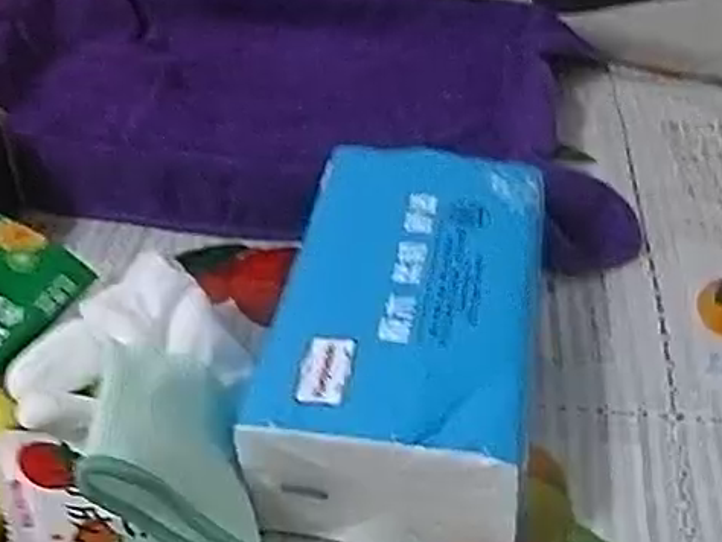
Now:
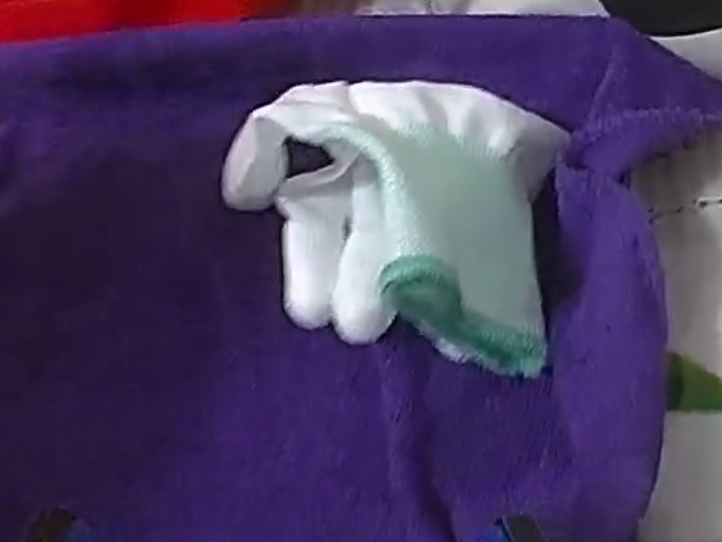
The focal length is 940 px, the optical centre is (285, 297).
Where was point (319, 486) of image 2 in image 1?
hidden
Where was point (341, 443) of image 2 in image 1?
hidden
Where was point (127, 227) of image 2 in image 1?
[253, 73]
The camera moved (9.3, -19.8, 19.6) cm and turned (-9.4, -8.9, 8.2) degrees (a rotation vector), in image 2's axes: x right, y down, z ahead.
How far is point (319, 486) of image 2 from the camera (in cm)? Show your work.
In image 1: hidden, so can't triangulate
Depth ~ 24.0 cm
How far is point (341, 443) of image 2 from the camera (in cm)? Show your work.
In image 1: hidden, so can't triangulate
Depth ~ 24.6 cm
